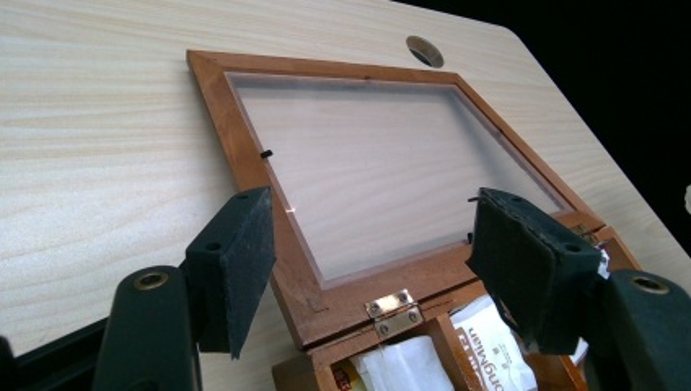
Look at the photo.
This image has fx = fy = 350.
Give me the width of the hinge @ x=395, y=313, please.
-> 16mm
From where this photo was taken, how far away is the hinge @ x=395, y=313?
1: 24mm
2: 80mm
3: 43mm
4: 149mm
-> 4: 149mm
